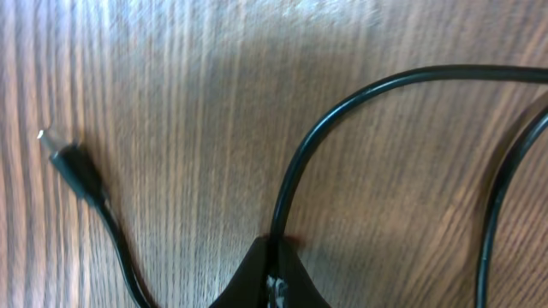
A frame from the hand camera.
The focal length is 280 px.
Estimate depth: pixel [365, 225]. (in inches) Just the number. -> 3.7
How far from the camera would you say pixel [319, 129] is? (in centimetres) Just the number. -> 8.4
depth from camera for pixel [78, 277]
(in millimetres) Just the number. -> 111
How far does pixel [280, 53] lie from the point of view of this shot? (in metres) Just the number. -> 0.079
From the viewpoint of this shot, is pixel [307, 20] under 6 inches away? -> yes
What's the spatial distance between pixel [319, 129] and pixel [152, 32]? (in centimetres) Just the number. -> 5.6
